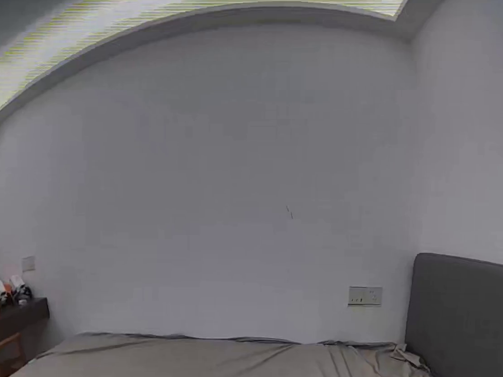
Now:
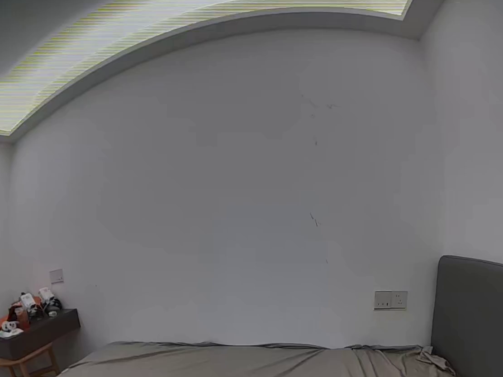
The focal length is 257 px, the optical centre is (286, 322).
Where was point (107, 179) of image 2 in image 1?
[85, 164]
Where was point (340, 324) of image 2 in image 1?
[313, 319]
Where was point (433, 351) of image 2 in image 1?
[407, 348]
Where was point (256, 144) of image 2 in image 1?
[236, 134]
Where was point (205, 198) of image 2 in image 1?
[181, 186]
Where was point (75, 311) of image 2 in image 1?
[45, 300]
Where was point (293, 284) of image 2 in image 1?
[266, 276]
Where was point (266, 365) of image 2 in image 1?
[236, 358]
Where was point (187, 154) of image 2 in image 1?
[166, 142]
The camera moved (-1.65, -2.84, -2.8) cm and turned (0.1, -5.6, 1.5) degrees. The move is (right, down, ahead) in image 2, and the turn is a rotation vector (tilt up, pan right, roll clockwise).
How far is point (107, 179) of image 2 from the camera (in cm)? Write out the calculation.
In image 1: (85, 164)
Lens distortion: too large to triangulate
Estimated depth ~ 114.3 cm
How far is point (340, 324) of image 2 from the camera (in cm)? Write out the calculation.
In image 1: (313, 319)
Lens distortion: small
Corrected for the turn = (313, 319) rotated by (-0.1, 5.6, -1.5) degrees = (339, 318)
Disparity in y = 318 - 324 = -6 px, too small to triangulate
Estimated depth ~ 132.3 cm
